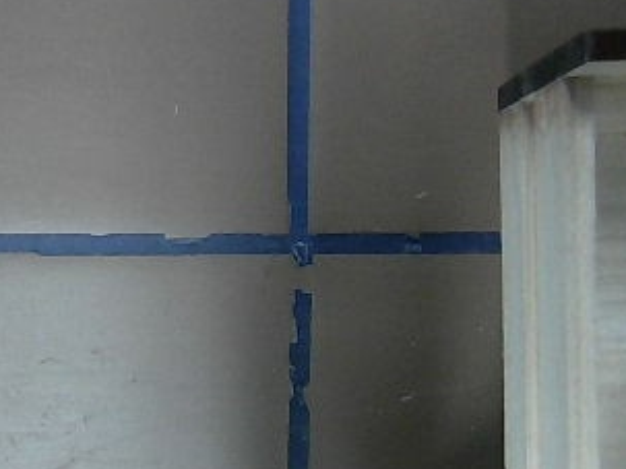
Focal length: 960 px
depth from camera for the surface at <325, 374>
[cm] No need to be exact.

Its depth is about 45 centimetres.

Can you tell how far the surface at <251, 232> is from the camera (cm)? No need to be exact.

Close to 45 centimetres.

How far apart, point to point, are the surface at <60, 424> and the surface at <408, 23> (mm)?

It's about 244 millimetres.

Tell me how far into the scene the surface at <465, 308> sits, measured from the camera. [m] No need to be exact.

It's roughly 0.46 metres from the lens.

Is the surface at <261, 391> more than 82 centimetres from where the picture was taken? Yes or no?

no

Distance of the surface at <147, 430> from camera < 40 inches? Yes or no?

yes

